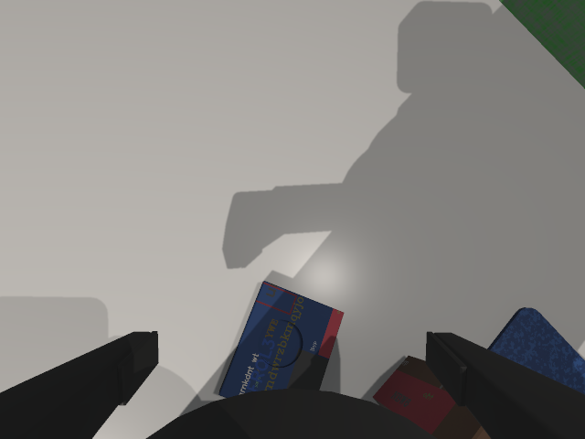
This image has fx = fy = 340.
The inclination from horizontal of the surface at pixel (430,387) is 90°.
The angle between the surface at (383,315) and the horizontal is 0°.
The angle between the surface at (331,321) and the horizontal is 0°.
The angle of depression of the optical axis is 74°.
